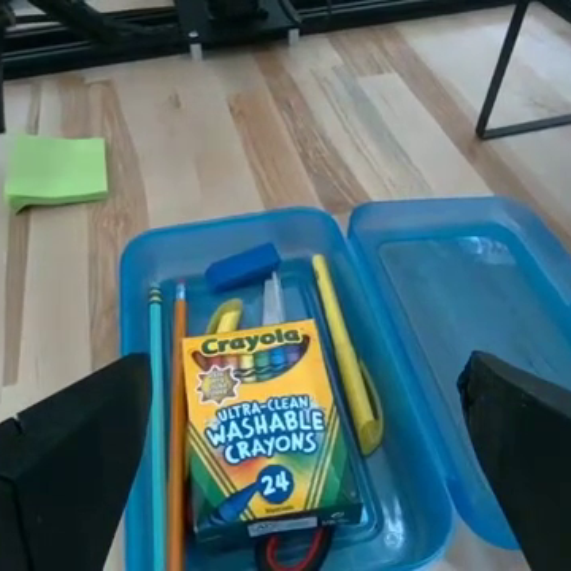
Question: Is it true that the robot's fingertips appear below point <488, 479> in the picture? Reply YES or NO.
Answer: NO

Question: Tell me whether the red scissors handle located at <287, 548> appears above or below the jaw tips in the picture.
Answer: below

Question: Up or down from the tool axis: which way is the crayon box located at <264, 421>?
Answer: down

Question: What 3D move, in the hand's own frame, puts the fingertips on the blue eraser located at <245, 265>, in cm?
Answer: left: 2.2 cm / down: 5.2 cm / forward: 23.2 cm

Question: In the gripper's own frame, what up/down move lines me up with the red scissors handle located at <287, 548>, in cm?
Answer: down: 14.0 cm

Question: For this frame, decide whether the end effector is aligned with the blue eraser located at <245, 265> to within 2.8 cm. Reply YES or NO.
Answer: NO

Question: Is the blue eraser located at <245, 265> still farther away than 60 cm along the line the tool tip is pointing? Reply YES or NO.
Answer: NO

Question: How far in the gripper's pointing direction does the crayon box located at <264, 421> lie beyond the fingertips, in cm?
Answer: 10.8 cm

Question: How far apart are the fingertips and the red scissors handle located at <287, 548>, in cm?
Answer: 16.3 cm

